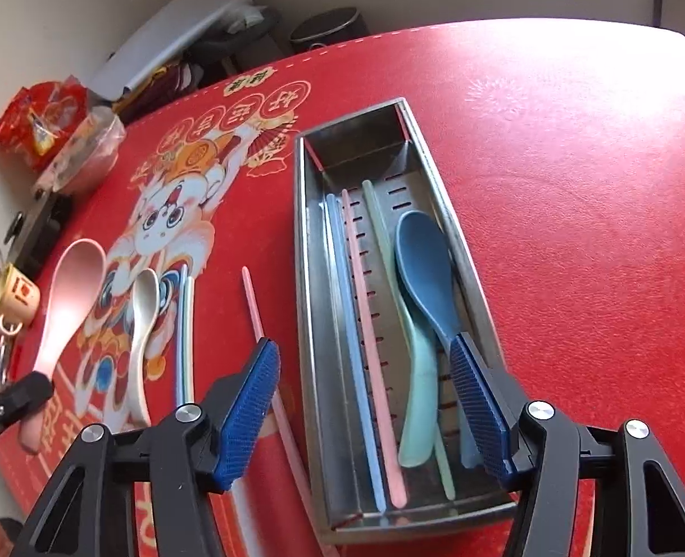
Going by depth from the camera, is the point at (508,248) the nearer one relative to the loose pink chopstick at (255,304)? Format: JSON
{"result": true}

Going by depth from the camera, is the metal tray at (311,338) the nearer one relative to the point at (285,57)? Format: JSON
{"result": true}

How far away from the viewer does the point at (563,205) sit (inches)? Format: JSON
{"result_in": 7.8}

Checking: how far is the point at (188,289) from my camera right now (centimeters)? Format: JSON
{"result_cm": 28.1}

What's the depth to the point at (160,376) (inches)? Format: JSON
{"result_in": 10.1}

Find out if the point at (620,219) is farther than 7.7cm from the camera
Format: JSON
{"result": true}

